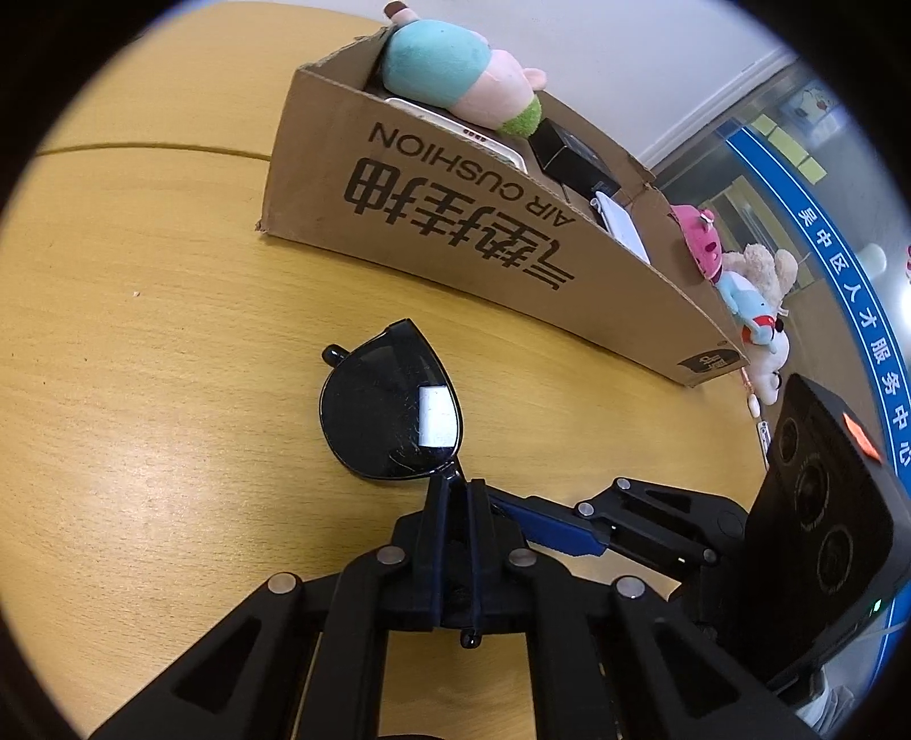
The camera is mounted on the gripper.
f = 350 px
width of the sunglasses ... 5.5 centimeters
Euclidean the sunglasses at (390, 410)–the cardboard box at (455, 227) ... 8.7 centimeters
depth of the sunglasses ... 13.3 centimeters
